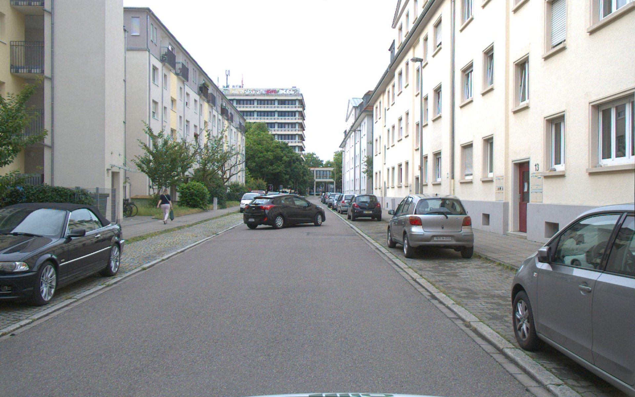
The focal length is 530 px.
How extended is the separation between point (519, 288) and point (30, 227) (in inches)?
320

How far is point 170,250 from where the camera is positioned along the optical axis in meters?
15.2

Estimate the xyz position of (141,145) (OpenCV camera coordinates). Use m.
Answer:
(-14.36, -3.75, 42.27)

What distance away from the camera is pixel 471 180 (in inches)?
832

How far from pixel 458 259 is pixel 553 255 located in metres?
8.27

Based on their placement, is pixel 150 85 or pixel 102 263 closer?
pixel 102 263

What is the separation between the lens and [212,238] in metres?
19.2

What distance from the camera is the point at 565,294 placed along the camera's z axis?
4.49 meters

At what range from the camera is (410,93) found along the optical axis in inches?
1313

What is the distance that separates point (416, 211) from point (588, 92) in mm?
4756

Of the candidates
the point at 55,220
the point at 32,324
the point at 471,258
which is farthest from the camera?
the point at 471,258

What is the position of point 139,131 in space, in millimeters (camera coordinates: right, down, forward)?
(-14510, -4827, 42240)

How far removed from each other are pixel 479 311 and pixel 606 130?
7375 mm

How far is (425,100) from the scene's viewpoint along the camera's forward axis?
2946cm

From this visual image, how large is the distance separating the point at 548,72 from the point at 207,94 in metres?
54.5

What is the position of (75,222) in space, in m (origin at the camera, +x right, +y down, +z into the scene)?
(-4.41, 0.46, 9.52)

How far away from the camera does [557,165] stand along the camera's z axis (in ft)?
47.4

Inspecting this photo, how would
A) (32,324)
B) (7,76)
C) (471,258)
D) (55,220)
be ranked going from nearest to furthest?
(32,324) → (55,220) → (471,258) → (7,76)

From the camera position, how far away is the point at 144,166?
42.2 meters

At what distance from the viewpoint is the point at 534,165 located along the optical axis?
15374 millimetres

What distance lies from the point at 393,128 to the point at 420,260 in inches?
1195

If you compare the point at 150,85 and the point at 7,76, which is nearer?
the point at 7,76

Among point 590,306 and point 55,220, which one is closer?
point 590,306
